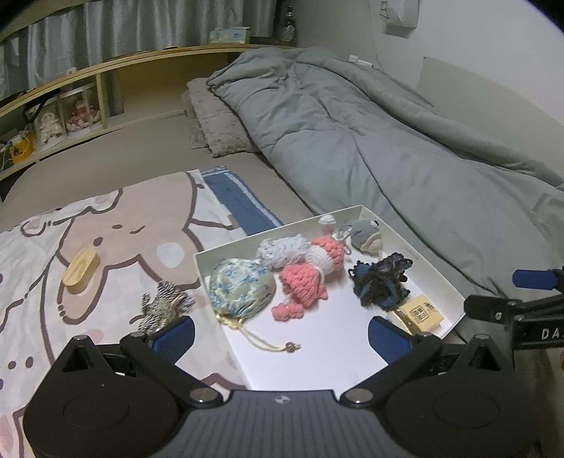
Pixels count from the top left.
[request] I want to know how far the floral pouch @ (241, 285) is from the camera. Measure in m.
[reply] 0.346
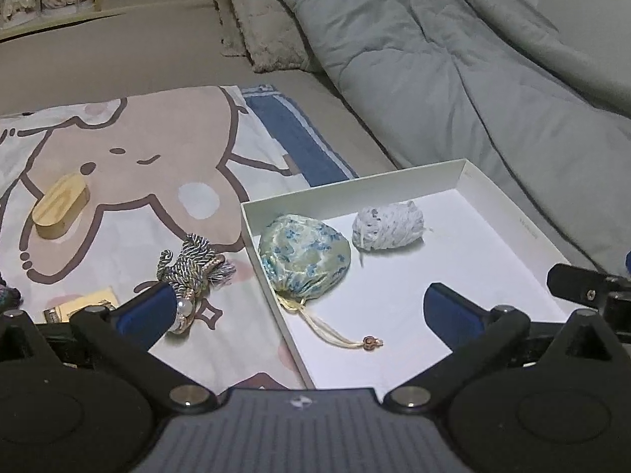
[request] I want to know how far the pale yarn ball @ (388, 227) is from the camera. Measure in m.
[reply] 0.379
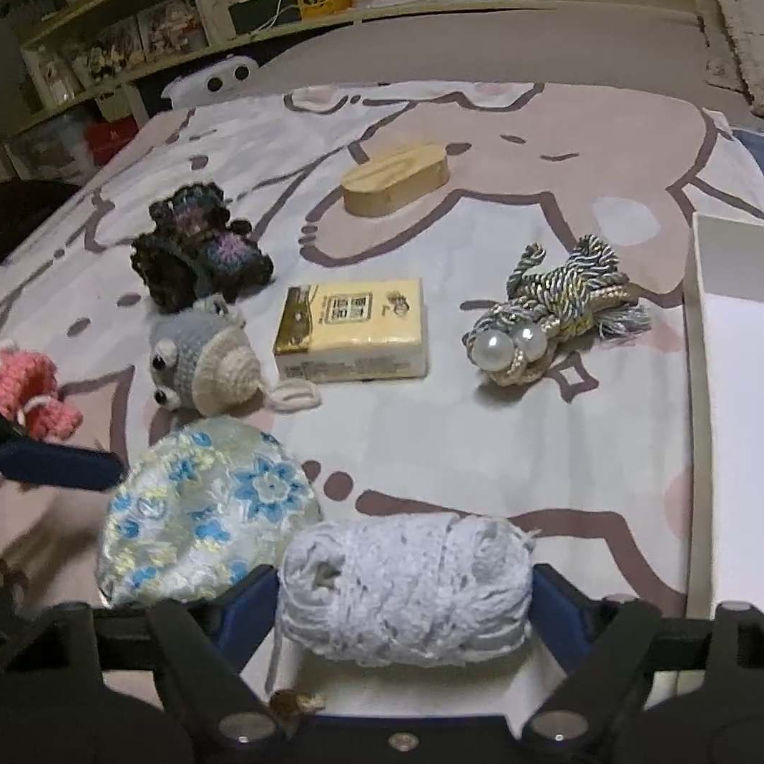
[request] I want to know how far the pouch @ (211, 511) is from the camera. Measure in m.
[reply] 0.194
